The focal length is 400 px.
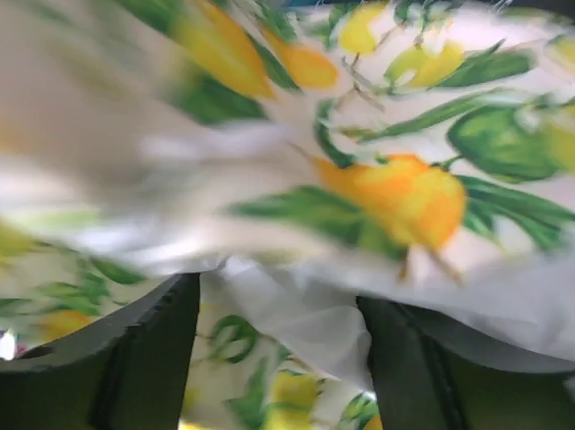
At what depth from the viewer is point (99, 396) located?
0.068m

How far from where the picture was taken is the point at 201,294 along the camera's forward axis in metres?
0.147

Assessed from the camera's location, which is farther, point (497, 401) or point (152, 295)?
point (152, 295)

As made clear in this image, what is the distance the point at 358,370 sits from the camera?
12.4cm

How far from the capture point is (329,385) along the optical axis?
13.1cm

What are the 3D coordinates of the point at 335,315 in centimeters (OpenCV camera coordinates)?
(1.6, 3.3, 13.0)

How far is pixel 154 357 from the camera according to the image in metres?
0.097

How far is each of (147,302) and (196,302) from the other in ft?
0.126

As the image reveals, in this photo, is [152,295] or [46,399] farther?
[152,295]

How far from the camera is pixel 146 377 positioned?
0.091m

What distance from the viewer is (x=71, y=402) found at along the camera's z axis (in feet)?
0.194

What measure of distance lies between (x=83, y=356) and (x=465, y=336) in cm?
7.5

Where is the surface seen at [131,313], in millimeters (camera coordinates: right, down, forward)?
(-38, 24, 97)

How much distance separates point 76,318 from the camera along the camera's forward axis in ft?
0.483

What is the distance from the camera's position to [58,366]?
0.199ft

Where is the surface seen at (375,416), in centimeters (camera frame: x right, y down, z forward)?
(2.9, 6.6, 12.9)

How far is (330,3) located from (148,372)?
212 millimetres
